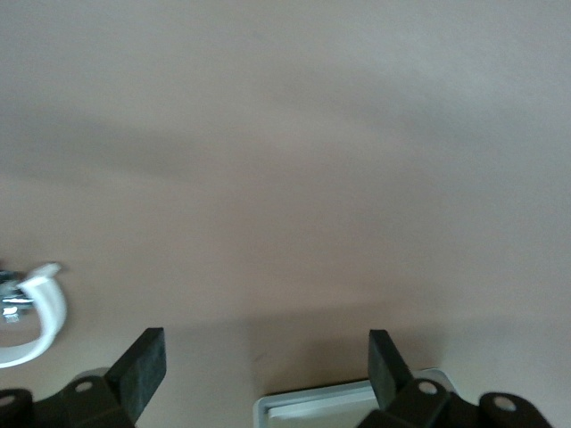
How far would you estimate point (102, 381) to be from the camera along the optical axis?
0.108m

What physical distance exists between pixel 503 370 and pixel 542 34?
1.575ft

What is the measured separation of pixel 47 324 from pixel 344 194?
34.5cm

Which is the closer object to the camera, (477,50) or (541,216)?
(477,50)

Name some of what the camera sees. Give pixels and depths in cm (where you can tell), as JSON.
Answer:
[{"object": "drawer", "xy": [338, 396], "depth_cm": 49.3}, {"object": "white ring", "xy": [37, 313]}]

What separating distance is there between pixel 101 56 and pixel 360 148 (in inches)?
9.45

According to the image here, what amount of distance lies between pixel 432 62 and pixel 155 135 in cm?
25.8

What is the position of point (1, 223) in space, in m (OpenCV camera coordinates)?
(-0.280, 0.005, 0.335)

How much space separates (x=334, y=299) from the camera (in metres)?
0.429

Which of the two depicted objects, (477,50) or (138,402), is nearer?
(138,402)

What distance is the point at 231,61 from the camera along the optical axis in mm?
291

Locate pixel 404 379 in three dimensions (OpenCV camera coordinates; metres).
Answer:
(0.039, 0.054, 0.115)

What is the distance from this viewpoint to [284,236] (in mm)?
378

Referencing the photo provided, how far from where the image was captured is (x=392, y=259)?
410 millimetres

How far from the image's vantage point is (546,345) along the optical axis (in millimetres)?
523

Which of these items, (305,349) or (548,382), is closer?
(305,349)

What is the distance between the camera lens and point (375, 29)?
11.48 inches

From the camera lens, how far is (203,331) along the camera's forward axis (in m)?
0.430
